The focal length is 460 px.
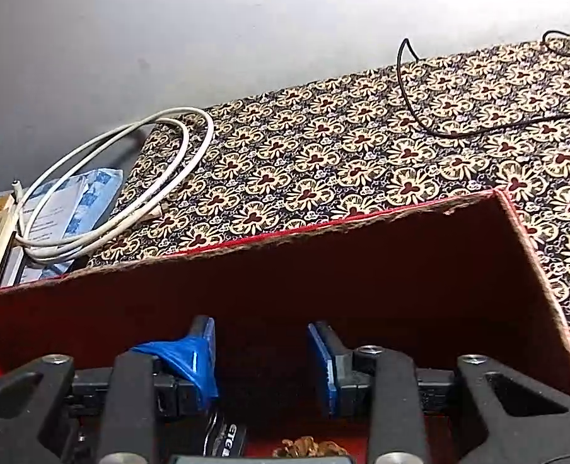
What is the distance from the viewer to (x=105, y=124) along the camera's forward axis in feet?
1.976

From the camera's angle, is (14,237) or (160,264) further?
(14,237)

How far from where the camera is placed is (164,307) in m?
0.212

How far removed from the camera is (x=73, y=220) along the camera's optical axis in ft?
1.622

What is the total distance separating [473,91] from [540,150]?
11.6 centimetres

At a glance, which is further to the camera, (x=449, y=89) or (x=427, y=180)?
(x=449, y=89)

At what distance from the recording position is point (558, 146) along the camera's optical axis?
0.342m

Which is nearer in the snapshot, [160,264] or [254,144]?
[160,264]

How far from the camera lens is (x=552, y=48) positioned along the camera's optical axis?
1.461 ft

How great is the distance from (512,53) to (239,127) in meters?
0.321

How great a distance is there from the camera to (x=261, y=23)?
0.497 m

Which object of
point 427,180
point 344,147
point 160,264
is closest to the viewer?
point 160,264

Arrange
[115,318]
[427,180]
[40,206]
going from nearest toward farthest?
[115,318], [427,180], [40,206]

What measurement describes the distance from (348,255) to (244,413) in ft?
0.403

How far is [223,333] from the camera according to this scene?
8.74 inches

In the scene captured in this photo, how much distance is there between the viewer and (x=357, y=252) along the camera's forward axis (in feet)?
0.607

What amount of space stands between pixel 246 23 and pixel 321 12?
0.087 metres

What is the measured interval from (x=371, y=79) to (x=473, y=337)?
36.4 cm

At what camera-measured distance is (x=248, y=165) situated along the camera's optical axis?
0.450 meters

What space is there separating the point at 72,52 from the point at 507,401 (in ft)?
1.996

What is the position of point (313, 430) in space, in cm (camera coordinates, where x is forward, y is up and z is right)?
(24.3, -10.9, 1.6)

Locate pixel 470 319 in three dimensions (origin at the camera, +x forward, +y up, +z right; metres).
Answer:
(0.205, -0.041, 0.086)

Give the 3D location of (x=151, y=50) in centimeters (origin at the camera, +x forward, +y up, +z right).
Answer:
(52.6, 22.1, -16.2)
